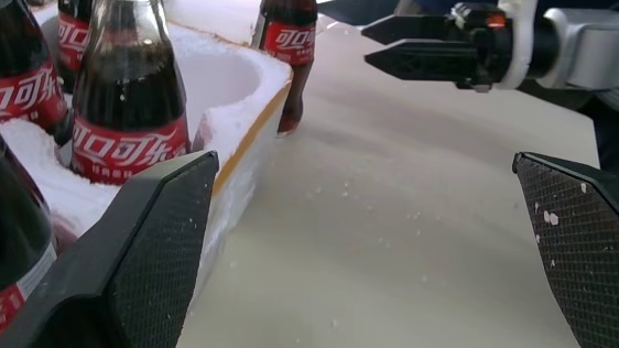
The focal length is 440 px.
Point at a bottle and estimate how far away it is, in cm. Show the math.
Pixel: (130, 87)
Edge pixels: (82, 61), (177, 64)
Size in the image = √((177 − 82)² + (64 − 61)²) = 95 px
Physical size ≈ 4.1 cm
Distance from the camera = focal length × physical size / size in the image = 440 × 4.1 / 95 = 19.0 cm
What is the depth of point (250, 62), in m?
0.304
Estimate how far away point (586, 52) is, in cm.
31.3
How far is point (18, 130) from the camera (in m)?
0.201
